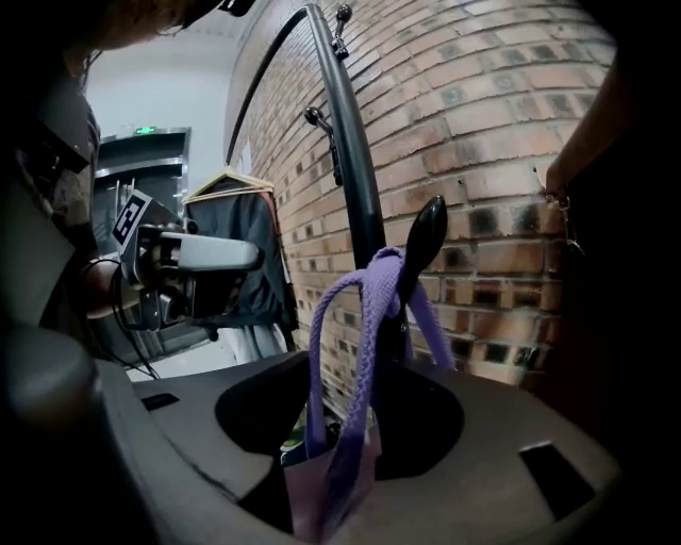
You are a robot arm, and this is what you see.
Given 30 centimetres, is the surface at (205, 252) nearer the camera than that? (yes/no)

yes

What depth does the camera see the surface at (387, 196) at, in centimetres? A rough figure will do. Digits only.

32

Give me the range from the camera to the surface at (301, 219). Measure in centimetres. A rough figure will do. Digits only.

58

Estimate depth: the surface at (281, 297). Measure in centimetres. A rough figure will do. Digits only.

71

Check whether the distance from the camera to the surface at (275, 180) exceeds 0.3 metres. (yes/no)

yes

